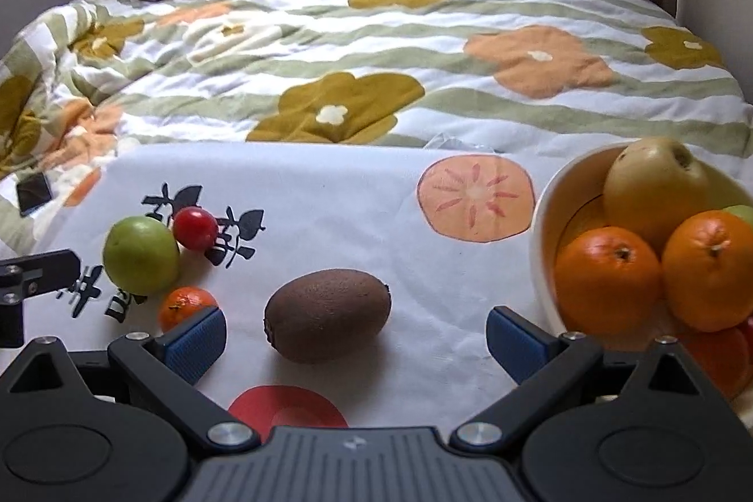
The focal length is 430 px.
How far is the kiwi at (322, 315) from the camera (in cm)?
21.8
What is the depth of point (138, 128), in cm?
79.0
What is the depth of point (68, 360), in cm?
7.0
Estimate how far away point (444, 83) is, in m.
0.686
